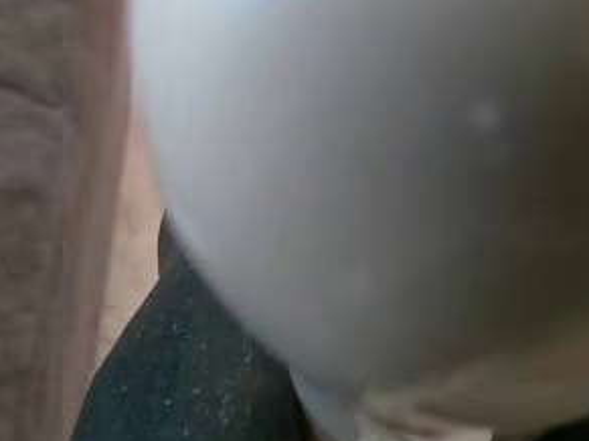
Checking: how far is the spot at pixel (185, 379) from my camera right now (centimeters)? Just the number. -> 6.6
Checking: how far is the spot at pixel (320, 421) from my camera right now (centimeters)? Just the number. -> 7.5
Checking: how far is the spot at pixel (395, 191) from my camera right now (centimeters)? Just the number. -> 6.2
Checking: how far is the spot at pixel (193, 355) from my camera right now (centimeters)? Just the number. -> 6.8
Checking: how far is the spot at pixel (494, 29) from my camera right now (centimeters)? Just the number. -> 5.6
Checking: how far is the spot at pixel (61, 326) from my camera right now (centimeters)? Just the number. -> 33.9
